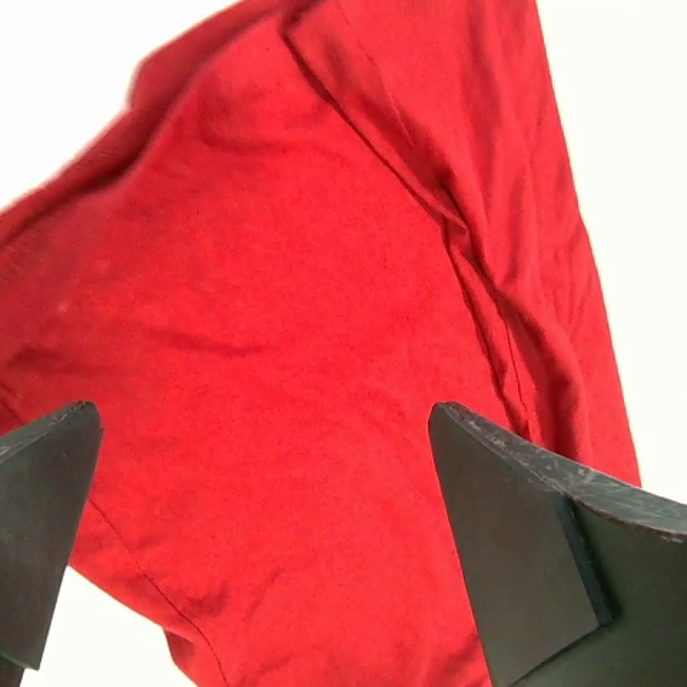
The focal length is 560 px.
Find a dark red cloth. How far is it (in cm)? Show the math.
Pixel: (319, 239)
Endpoints: (100, 586), (544, 58)
Span in pixels = √((544 − 100)² + (586 − 58)²) = 690 px
Physical span ≈ 33.4 cm
Depth = focal length × physical span / span in pixels = 560 × 33.4 / 690 = 27.1 cm
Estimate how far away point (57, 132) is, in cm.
18.5
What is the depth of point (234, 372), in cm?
23.7
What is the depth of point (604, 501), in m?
0.080
